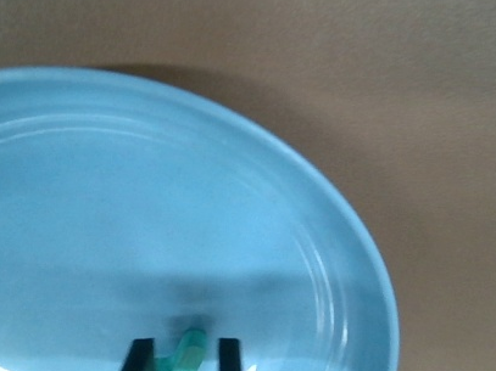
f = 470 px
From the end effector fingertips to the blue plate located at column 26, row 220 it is 7.4cm.
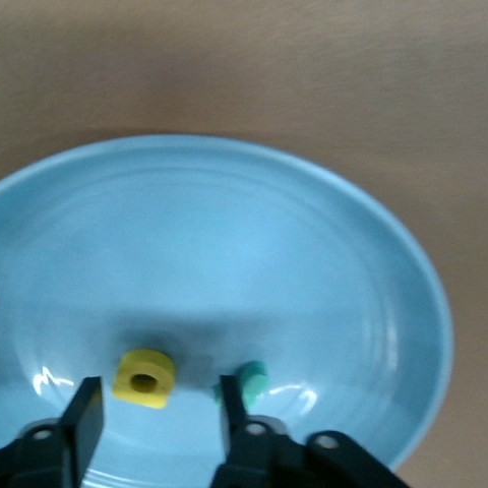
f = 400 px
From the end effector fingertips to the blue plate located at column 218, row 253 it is 6.7cm.
